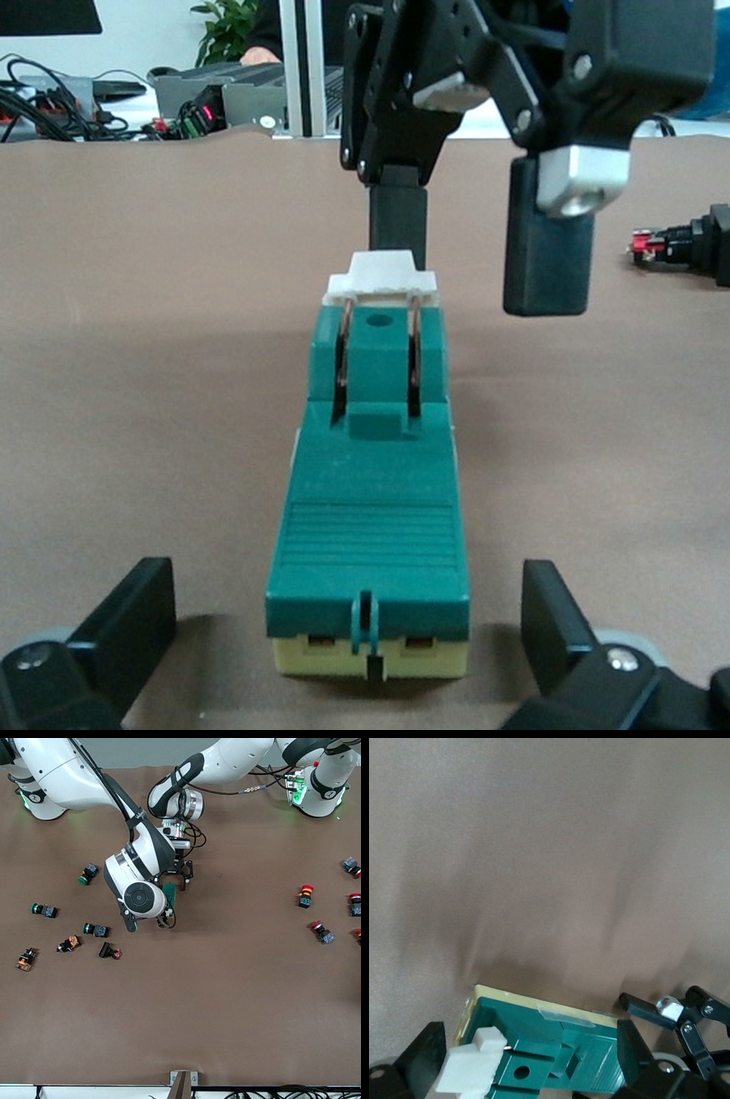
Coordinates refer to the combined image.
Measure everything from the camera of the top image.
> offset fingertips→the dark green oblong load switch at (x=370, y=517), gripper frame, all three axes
Roughly 7 millimetres right, 30 millimetres up and 23 millimetres back.
